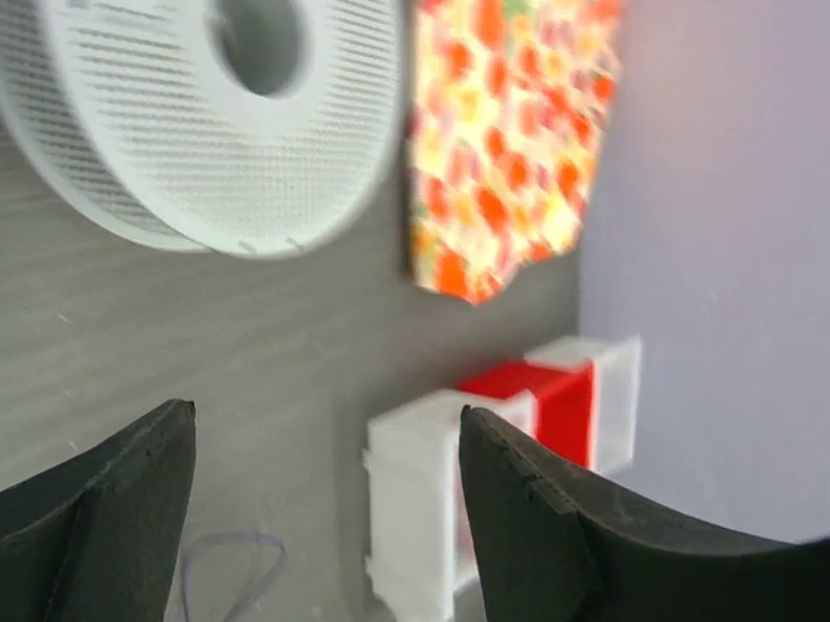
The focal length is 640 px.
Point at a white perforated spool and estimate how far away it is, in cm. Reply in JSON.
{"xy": [124, 113], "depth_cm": 23.8}
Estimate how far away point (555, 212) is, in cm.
61.0
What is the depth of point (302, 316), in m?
0.413
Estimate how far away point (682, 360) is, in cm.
71.0
